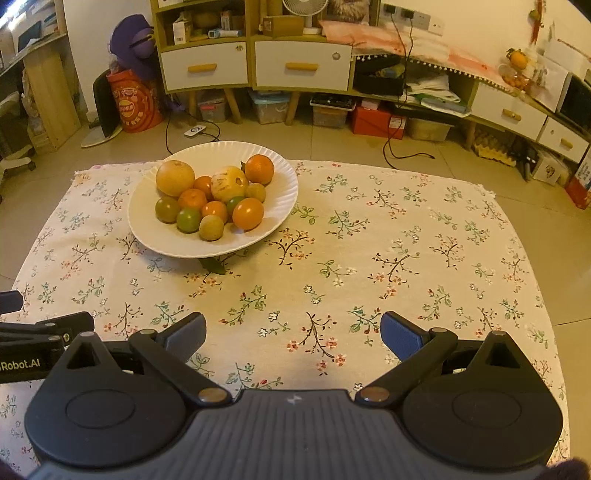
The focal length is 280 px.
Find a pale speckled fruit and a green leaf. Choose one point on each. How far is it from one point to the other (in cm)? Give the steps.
Pale speckled fruit: pixel (229, 184), depth ≈ 31.2 cm
Green leaf: pixel (213, 265), depth ≈ 29.9 cm
Offset across the image ≈ 9.6 cm
Depth offset = 31.2 - 29.9 = 1.3 cm
Straight-line distance = √(offset across the image² + depth offset²) = √(9.6² + 1.3²) = 9.7 cm
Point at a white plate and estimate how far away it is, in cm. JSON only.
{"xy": [281, 185], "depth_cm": 33.4}
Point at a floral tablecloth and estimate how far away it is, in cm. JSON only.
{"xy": [406, 251], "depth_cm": 30.9}
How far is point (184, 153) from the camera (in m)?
0.361
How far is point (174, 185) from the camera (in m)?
0.311
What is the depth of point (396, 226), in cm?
33.3
